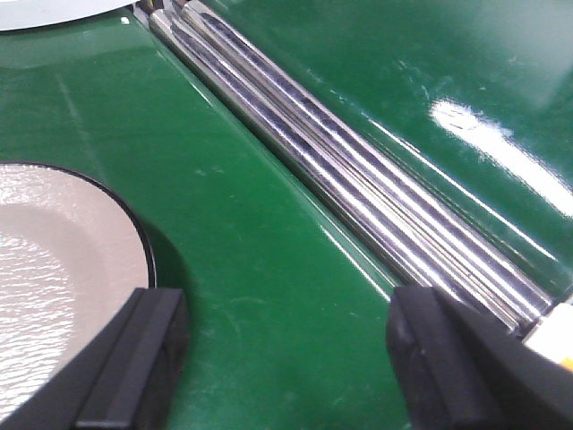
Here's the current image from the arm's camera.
How far back from the lens is the surface at <553, 141>? (in metres)
=> 0.407 m
How far into the scene is the surface at <423, 77>, counting from the camera? (in metres)
=> 0.455 m
Where along the depth axis is the surface at <410, 40>, counting from the camera? (in metres)
=> 0.491 m
The surface at <284, 90> vs the surface at <149, 191>, which is nearer the lens?
=> The surface at <149, 191>
